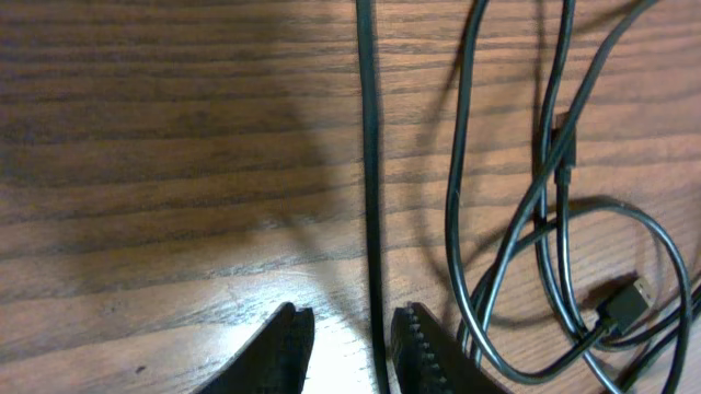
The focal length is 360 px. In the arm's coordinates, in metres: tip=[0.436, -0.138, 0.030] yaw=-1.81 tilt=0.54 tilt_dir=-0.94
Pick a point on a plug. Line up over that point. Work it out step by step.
Plug: pixel (621, 310)
Spot straight below the gripper: (314, 284)
Error right in the picture: about 0.158 m
Error up in the picture: about -0.027 m
Picture right, in the arm's axes = (cos(yaw), sin(yaw)) = (cos(-1.81), sin(-1.81)) = (-0.237, -0.972)
Picture up, in the arm's axes = (-sin(yaw), cos(yaw)) = (0.972, -0.237)
Move = error right * picture right + error up * picture up = 0.158 * (-0.237, -0.972) + (-0.027) * (0.972, -0.237) = (-0.064, -0.147) m
Target = tip + move = (0.436, -0.138) + (-0.064, -0.147) = (0.372, -0.285) m
Length of the move = sqrt((-0.064)^2 + (-0.147)^2) = 0.160 m
Already lined up (within 0.02 m)? 0.160 >= 0.02, so no
